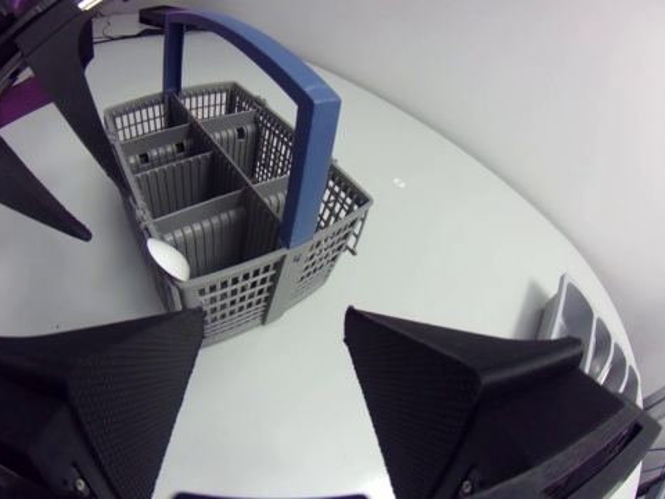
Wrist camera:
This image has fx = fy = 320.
the point at (150, 18) vs the point at (193, 337) nearer ... the point at (193, 337)
the point at (370, 60) camera range ... 642 mm
estimated 3D distance, the point at (409, 257) to the point at (150, 18) ... 1116 mm
camera range to the point at (287, 387) ... 243 mm
depth at the point at (146, 106) ... 248 mm
camera range to the point at (409, 257) ... 376 mm
the point at (226, 264) depth (from camera) ... 247 mm
